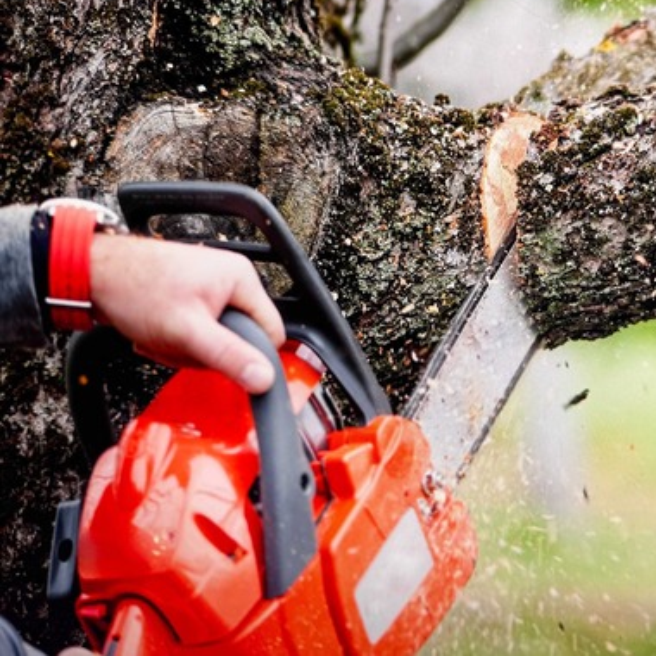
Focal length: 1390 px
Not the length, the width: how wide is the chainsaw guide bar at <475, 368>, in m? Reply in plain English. The physical width of the chainsaw guide bar at <475, 368> comes out to 0.059m.
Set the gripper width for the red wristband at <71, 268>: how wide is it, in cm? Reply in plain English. The breadth of the red wristband at <71, 268> is about 1.9cm.
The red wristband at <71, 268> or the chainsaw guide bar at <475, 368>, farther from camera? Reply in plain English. Out of the red wristband at <71, 268> and the chainsaw guide bar at <475, 368>, the one further from the camera is the chainsaw guide bar.
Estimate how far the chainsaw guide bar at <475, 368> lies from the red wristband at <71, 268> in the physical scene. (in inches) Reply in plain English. The vector from the red wristband at <71, 268> to the chainsaw guide bar at <475, 368> has a length of 13.4in.
